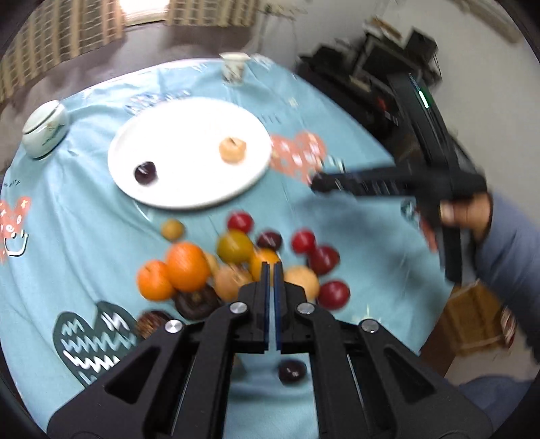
Query: Give me the range from the camera to the point at 282,164.
(A) 336 mm
(B) 189 mm
(C) 1062 mm
(D) 598 mm
Result: (A) 336 mm
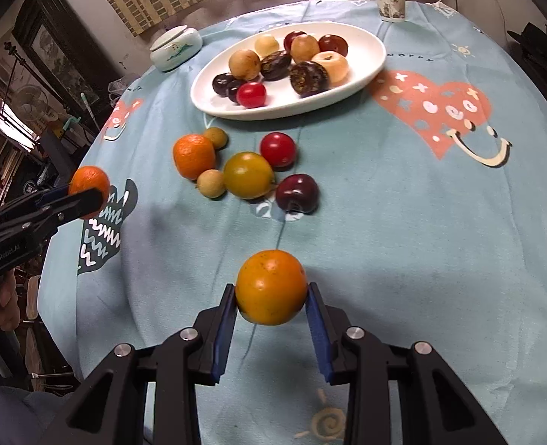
Query: Give me the range from the camera to the point at 183,170.
(A) 205 mm
(B) 99 mm
Result: (A) 205 mm
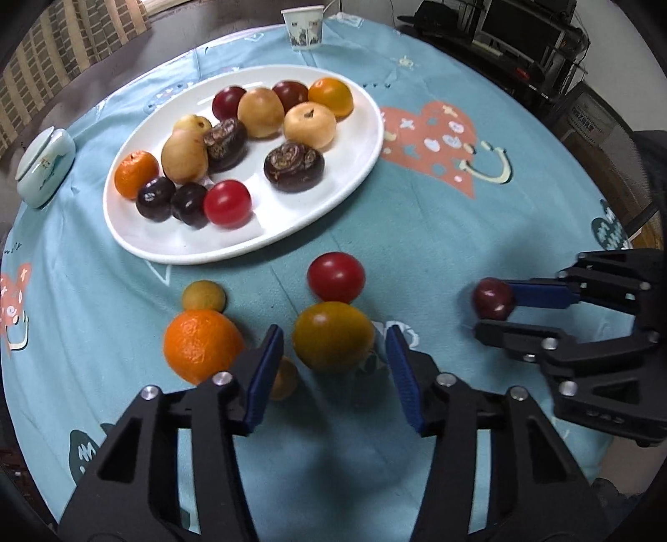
Query: Give me the range from the camera to the point at 292,420.
(A) 124 mm
(B) 180 mm
Result: (A) 124 mm
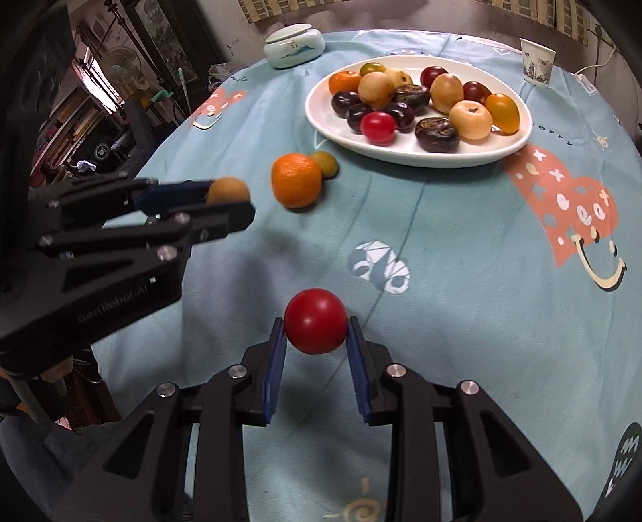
Query: Give me the range from the camera to the point at 424,460.
(A) 39 mm
(B) 75 mm
(C) 145 mm
Result: (A) 39 mm
